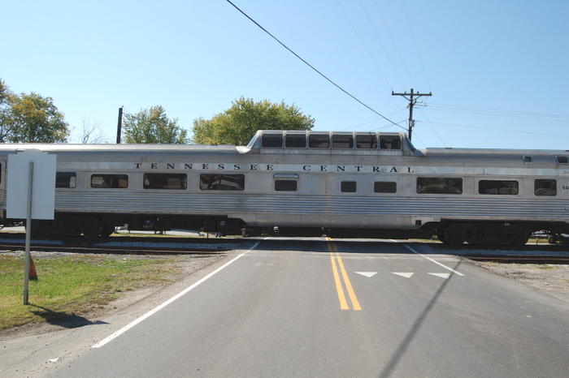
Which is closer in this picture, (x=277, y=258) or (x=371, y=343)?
(x=371, y=343)

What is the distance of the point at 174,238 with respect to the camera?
66.2ft

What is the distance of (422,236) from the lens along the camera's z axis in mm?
17219

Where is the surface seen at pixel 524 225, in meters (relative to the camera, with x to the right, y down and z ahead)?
(9.67, 1.46, 17.08)

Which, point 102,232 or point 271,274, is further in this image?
point 102,232

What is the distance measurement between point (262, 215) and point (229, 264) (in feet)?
16.5

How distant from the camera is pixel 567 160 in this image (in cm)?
1705

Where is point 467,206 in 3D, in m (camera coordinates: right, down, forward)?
(7.25, 0.69, 16.80)

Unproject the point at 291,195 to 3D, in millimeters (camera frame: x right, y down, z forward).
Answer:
(279, 279, 17141)

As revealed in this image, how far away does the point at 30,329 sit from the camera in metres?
6.16

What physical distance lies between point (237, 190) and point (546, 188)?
12.3 meters

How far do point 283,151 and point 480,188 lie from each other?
8023mm

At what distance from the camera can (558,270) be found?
13.0m

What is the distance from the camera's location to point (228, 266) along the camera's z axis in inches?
470

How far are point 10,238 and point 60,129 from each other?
145ft

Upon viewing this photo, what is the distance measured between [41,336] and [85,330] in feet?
1.83

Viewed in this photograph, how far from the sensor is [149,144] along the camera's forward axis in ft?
60.4

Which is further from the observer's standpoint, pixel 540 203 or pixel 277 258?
pixel 540 203

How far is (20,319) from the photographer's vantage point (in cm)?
654

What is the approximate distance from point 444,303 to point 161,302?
5.20 metres

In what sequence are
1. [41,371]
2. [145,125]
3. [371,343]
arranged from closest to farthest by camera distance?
[41,371], [371,343], [145,125]

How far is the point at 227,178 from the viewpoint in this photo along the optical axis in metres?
17.3

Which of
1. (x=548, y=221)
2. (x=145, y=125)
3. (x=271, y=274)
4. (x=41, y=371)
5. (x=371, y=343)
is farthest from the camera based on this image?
(x=145, y=125)
